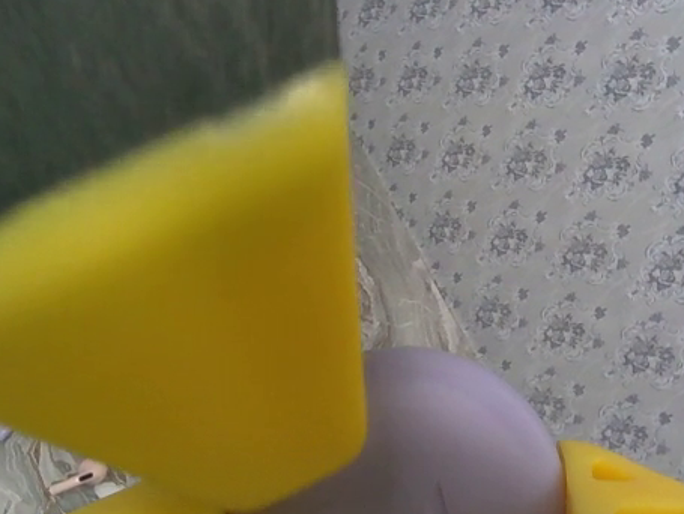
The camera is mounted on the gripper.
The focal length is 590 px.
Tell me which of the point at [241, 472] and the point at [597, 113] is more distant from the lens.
Farther: the point at [597, 113]
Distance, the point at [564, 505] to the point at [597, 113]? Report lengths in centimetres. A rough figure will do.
Looks like 57 cm.
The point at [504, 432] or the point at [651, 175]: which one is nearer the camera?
the point at [504, 432]
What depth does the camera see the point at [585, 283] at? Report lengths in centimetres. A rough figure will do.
Depth: 58 cm.
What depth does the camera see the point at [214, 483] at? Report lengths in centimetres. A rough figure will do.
Roughly 6 cm.
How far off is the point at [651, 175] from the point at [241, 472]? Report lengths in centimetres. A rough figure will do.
Estimated: 57 cm.
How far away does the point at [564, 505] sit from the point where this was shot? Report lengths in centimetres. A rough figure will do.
Estimated at 7 cm.
